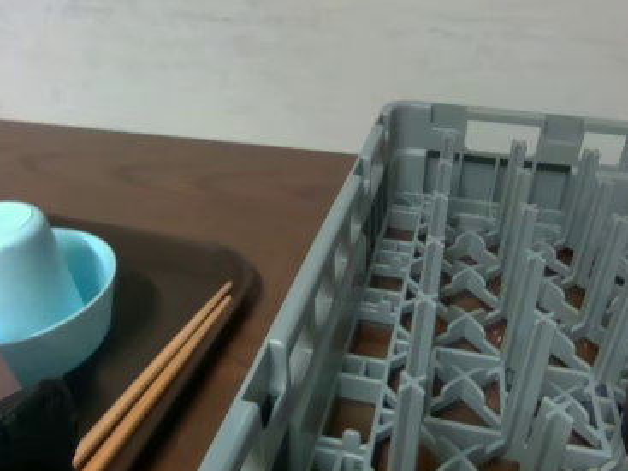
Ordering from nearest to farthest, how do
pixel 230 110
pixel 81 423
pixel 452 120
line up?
1. pixel 81 423
2. pixel 452 120
3. pixel 230 110

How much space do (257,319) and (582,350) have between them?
0.208 m

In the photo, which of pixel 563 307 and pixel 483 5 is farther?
pixel 483 5

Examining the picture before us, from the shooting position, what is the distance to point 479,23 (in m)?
0.514

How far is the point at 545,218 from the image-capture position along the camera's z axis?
0.455 meters

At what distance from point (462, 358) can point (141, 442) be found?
0.178m

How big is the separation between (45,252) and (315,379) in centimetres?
16.5

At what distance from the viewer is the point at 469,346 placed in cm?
34.3

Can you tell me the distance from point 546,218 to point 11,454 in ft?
1.460

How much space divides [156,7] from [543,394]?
520 mm

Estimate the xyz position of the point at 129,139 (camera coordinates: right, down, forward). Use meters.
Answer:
(-0.212, -0.110, 0.644)

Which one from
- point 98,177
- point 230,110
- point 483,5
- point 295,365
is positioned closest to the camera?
point 295,365

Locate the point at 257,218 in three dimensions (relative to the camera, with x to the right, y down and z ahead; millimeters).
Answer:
(-49, -15, 489)

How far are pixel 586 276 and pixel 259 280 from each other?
0.786 ft

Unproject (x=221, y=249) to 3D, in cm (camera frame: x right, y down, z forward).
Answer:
(-7.1, 1.0, 43.5)

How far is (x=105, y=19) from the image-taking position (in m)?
0.603

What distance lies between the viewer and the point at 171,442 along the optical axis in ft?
0.946

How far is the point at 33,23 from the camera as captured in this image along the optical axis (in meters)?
0.624

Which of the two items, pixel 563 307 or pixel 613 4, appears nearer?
pixel 563 307

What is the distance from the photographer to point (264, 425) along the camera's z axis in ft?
0.670

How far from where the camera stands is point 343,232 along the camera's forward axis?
0.285 meters

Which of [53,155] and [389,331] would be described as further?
[53,155]

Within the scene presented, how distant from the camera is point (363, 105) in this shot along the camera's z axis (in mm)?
581
